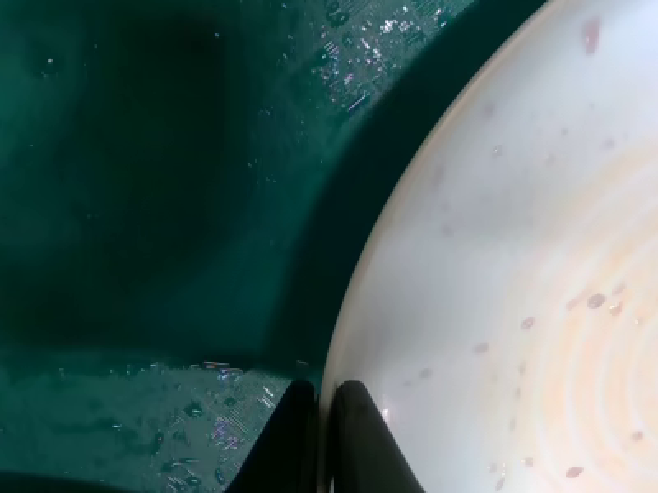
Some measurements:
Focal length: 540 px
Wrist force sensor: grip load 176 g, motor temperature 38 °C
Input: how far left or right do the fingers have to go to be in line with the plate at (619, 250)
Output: Right: 0.059 metres
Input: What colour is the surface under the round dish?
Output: Dark green
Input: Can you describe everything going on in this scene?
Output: A pale round dish with small reddish-brown specks and faint peach-coloured rings fills the right side of the view. It sits over a shiny dark green surface that has patches of glare and a dark shadow along the dish's edge. Two dark gripper fingertips at the bottom are positioned at the dish's rim.
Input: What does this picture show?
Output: It shows a close-up of dark gripper fingers at the rim of a speckled, pale plate over a glossy green surface.
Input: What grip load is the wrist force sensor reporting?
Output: The grip load reported is 176 g.
